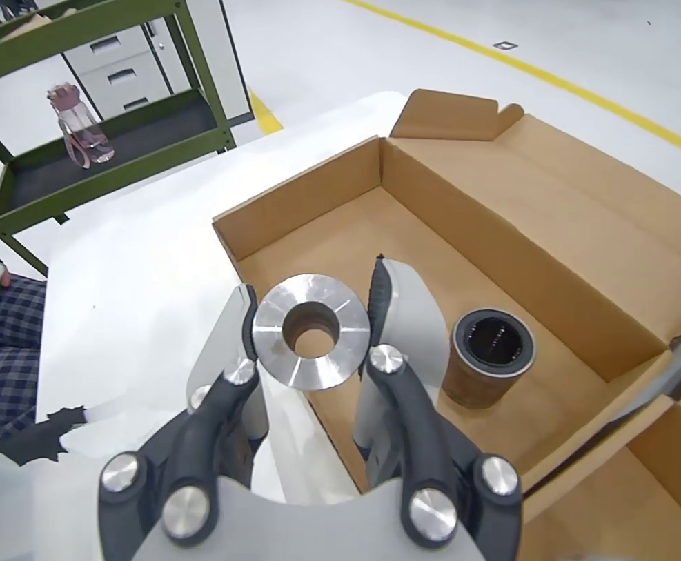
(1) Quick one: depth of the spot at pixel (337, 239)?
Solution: 14.9 in or so.
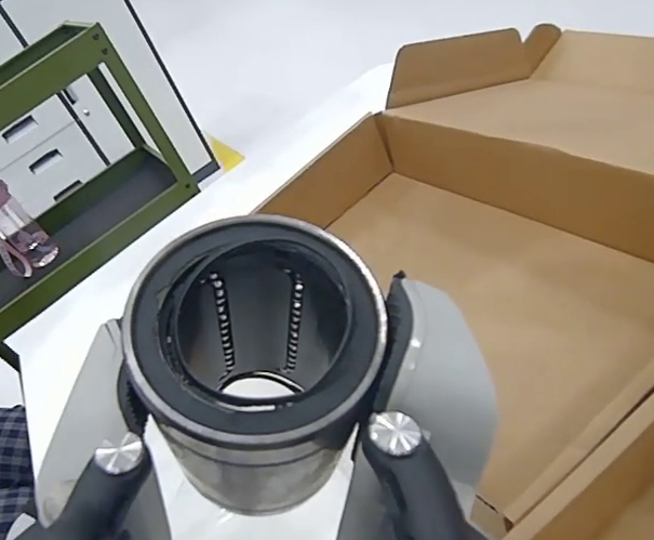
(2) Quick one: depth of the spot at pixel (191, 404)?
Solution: 3.7 in or so.
